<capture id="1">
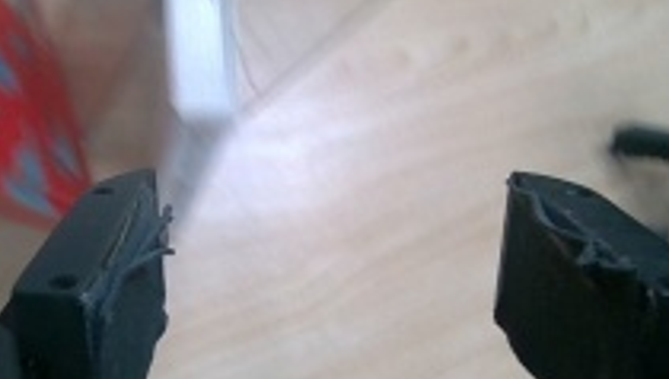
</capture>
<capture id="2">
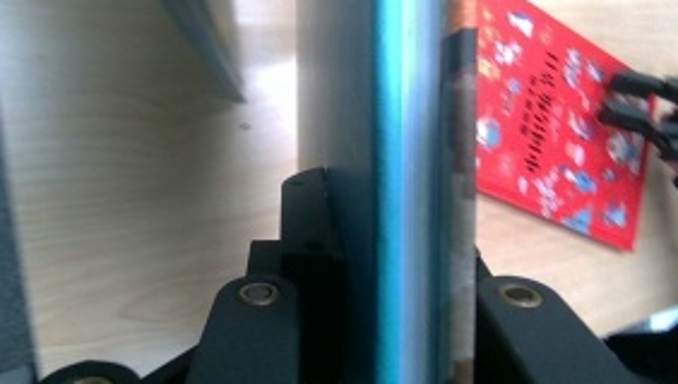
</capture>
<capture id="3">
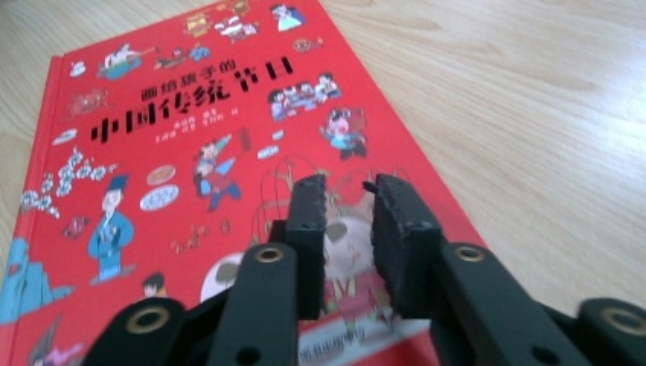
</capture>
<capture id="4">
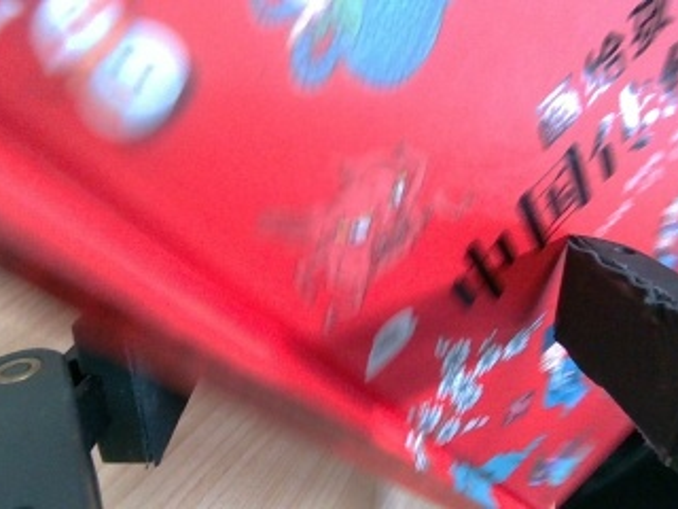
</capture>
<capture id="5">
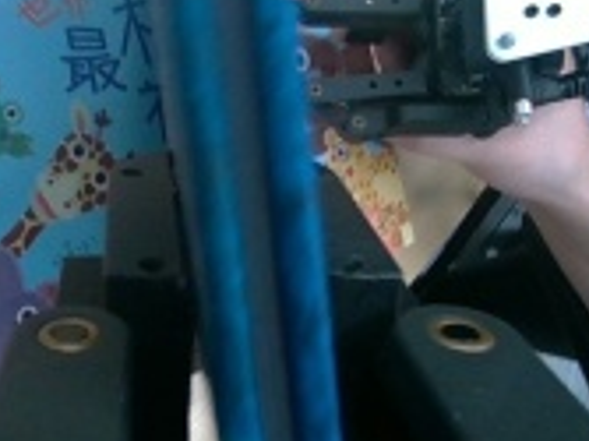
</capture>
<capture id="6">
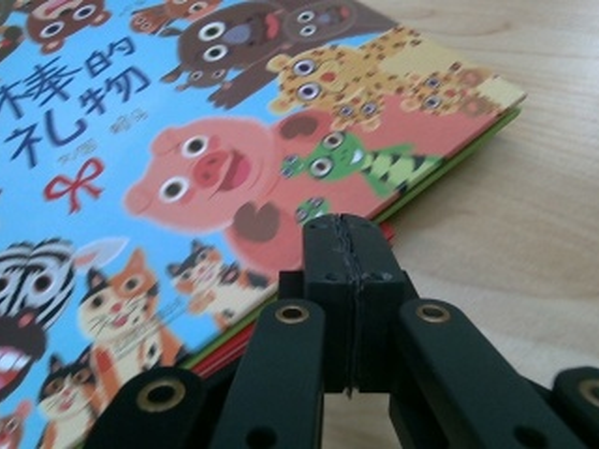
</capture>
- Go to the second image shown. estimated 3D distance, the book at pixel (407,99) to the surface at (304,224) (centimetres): 3.6
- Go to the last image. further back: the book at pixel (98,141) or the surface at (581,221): book at pixel (98,141)
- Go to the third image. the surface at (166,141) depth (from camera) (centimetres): 15.9
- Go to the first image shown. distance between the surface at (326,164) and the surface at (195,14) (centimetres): 17.7
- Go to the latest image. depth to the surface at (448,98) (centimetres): 13.0
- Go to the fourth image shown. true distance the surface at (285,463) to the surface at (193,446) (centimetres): 4.0
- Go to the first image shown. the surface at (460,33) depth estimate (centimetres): 42.8
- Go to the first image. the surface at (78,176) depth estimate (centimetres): 26.4
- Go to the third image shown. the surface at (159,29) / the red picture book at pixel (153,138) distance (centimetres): 9.8
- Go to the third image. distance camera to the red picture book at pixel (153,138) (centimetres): 16.1
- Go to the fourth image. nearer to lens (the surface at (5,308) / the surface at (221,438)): surface at (5,308)
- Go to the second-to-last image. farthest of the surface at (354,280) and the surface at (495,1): surface at (495,1)
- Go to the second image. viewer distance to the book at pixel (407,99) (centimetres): 6.2
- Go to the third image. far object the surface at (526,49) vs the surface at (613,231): surface at (526,49)
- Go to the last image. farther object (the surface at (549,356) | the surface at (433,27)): surface at (433,27)
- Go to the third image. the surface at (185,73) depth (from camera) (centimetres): 18.5
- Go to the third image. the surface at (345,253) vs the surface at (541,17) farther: surface at (541,17)
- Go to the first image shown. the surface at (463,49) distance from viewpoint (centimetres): 42.6
